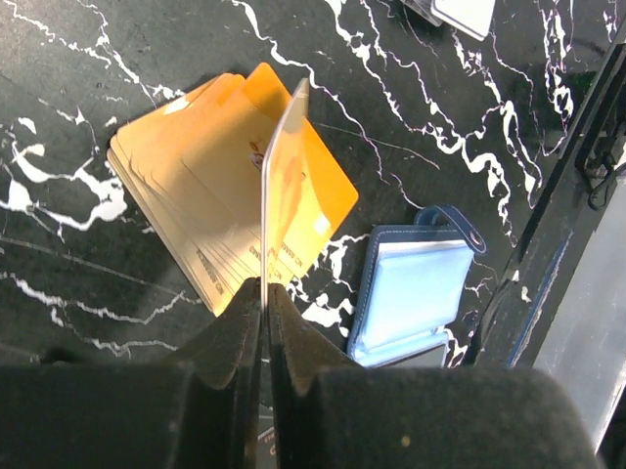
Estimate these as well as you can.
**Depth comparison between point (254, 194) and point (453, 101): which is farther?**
point (453, 101)

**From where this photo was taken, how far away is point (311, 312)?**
I'd say 23.6 cm.

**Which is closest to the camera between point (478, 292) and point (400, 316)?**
Point (400, 316) sits closer.

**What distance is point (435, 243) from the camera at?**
It's about 27.9 cm away.

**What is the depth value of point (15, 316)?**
The camera is 13.8 cm from point (15, 316).

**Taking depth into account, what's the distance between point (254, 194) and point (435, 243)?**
Roughly 14.8 cm.

